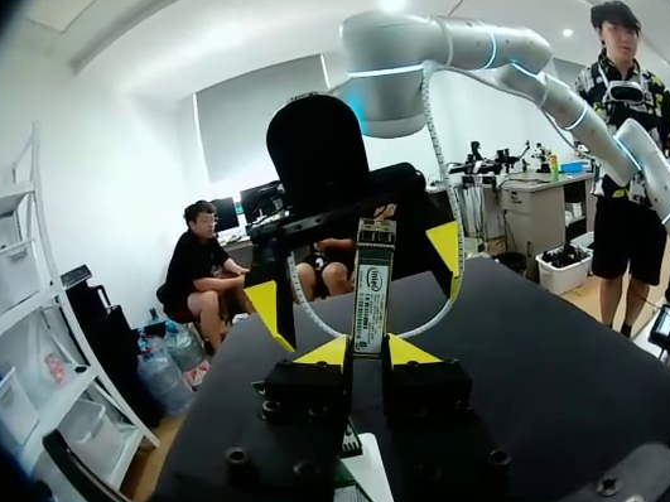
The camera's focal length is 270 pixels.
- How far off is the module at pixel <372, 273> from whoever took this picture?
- about 0.11 metres
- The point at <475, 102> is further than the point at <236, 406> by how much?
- about 1.99 metres
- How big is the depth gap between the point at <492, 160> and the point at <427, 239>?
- about 1.62 metres
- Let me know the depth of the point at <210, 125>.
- about 2.59 metres
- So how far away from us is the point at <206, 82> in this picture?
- about 2.37 metres
